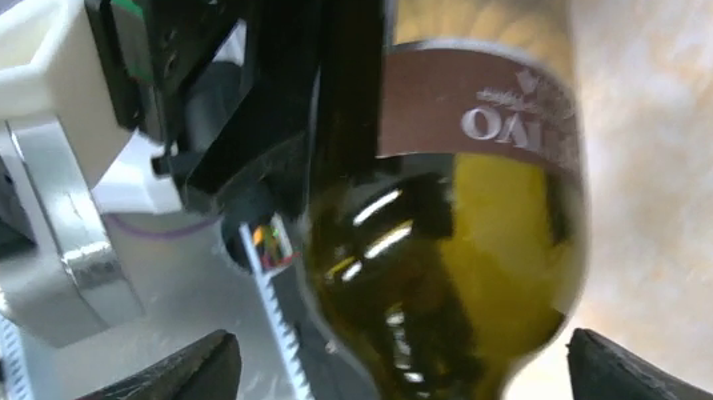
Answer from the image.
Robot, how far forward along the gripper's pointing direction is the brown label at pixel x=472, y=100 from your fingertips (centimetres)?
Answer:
approximately 2.6 cm
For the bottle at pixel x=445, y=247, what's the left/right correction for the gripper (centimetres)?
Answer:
right by 0.9 cm
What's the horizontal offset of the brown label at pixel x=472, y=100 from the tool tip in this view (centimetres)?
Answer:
right by 1.5 cm
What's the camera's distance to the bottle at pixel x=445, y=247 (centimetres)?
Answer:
approximately 11.9 cm
